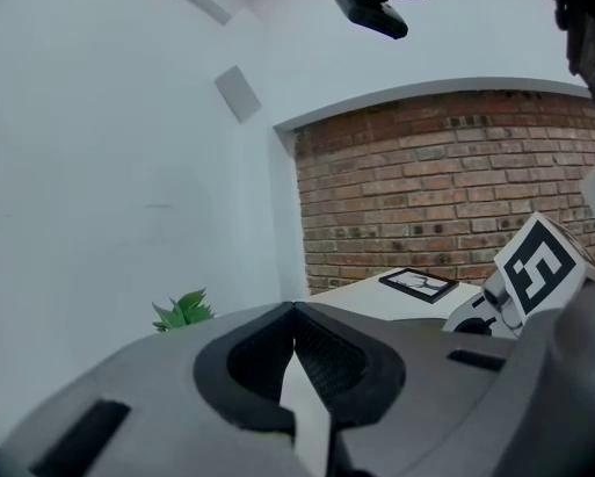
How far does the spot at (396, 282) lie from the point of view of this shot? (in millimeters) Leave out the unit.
518
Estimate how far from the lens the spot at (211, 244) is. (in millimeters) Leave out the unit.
603
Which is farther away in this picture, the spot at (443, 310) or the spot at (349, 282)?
spot at (349, 282)
